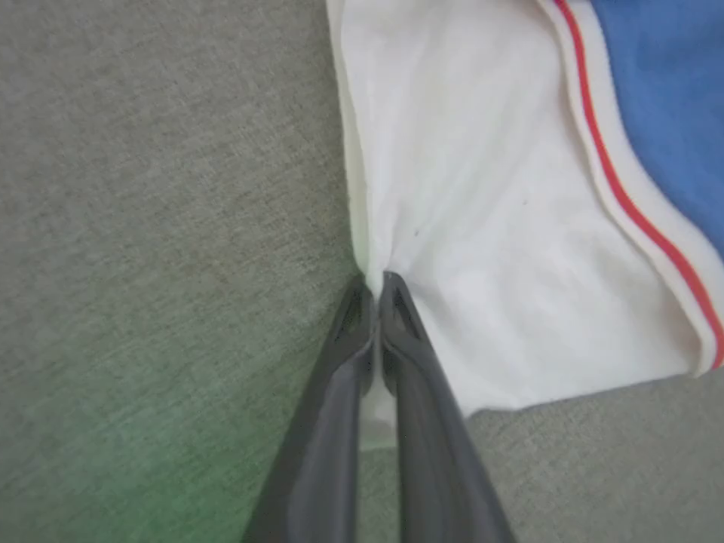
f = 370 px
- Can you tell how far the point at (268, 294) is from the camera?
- Somewhere near 3.3 inches.
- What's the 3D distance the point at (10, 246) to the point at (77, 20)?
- It comes to 2.1 inches.
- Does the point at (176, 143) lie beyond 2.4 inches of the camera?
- Yep.
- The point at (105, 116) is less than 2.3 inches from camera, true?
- Nope.
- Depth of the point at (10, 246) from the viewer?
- Around 2.9 inches.
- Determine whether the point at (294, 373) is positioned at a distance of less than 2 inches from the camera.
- Nope.
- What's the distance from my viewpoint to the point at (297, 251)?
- Somewhere near 3.4 inches.
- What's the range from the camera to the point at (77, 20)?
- Close to 3.1 inches.
